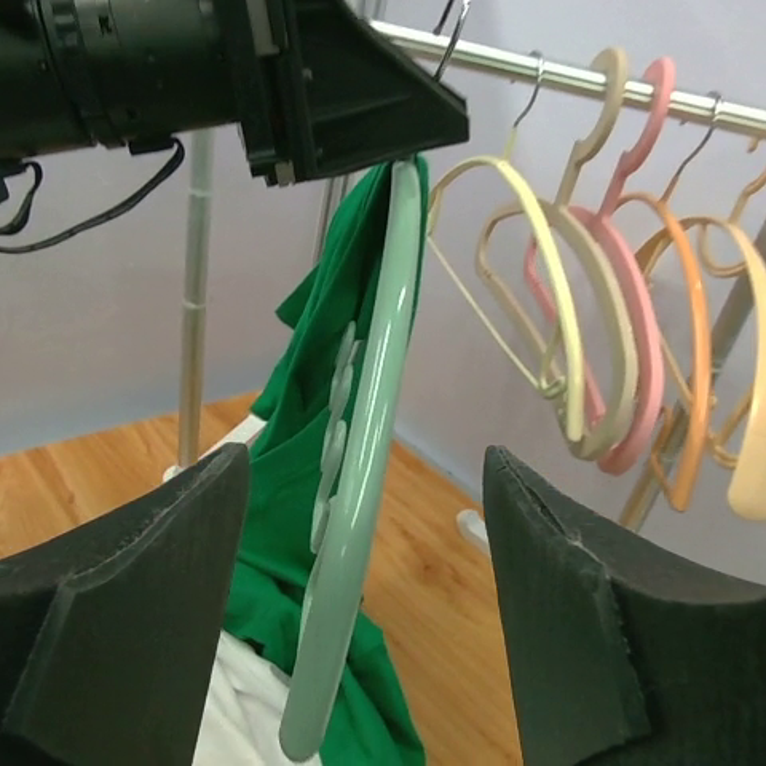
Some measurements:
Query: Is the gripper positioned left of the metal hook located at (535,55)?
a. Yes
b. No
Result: a. Yes
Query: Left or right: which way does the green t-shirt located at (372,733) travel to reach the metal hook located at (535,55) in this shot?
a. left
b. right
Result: b. right
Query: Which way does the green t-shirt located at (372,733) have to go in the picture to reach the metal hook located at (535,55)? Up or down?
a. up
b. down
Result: a. up
